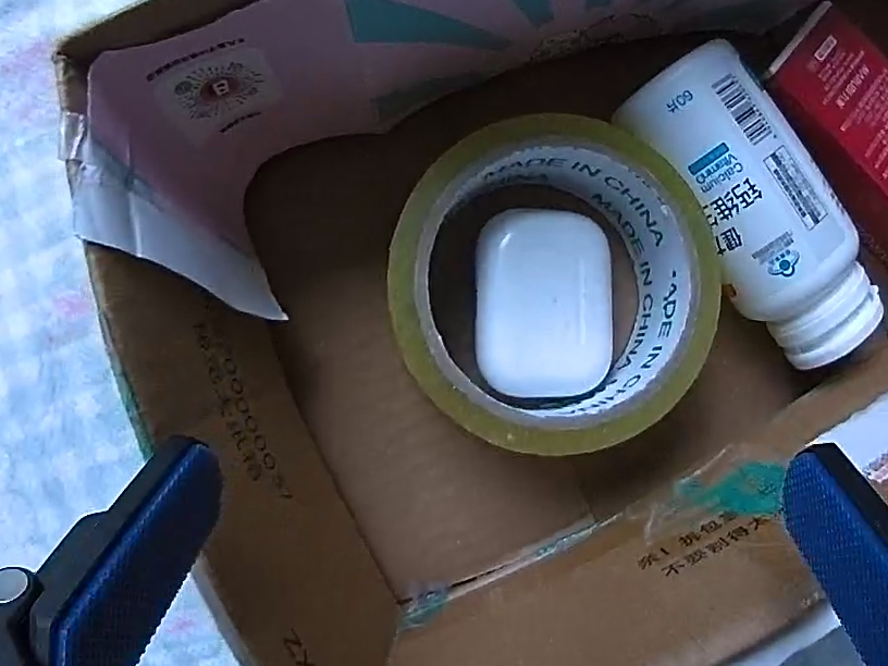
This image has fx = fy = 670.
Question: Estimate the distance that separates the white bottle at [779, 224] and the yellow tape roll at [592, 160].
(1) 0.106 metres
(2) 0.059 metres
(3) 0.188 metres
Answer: 2

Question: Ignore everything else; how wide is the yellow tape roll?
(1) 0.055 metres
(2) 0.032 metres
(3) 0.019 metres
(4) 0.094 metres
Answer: 4

